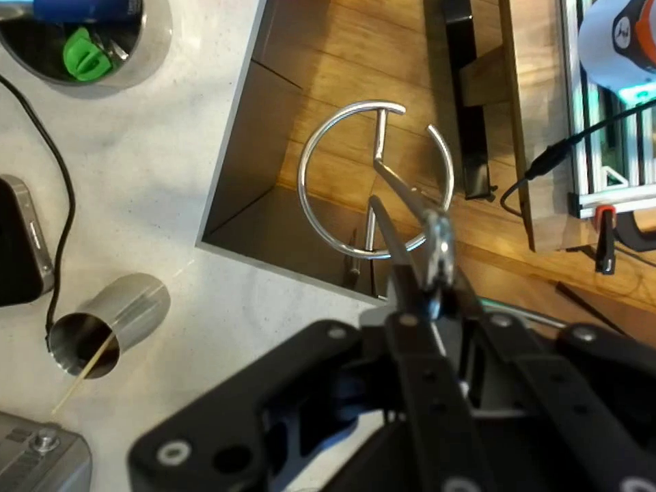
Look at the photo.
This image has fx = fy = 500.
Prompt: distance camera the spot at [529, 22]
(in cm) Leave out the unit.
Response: 76.0

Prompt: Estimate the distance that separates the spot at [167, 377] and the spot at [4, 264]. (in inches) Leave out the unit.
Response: 10.7

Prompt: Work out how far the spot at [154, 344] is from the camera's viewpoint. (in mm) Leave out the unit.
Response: 739

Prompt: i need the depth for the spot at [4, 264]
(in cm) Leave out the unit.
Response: 68.5

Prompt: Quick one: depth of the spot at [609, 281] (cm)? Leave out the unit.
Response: 160.6

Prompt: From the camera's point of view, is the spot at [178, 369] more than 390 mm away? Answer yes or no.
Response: Yes.

